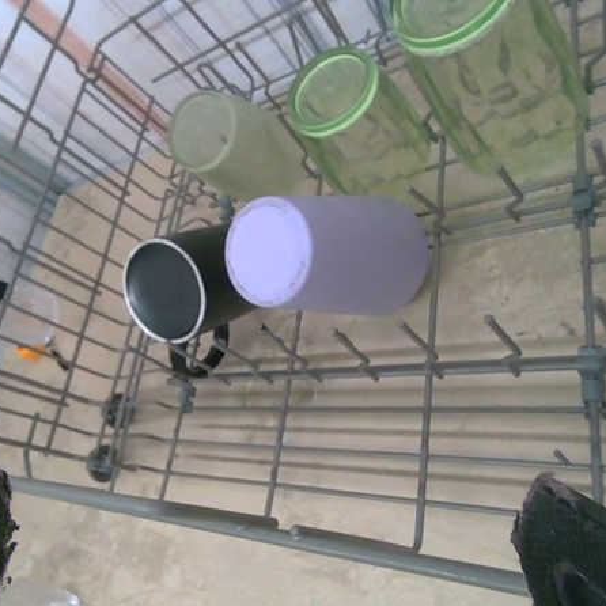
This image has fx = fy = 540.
In pixel coordinates, is x of the pale lavender cup near [341, 254] minus x of the black cup near [178, 292] positive or negative?
positive
If this photo were printed on thin paper and viewed through the back against a light, would the black cup near [178, 292] appear to the left or right of the pale lavender cup near [341, 254]?
right
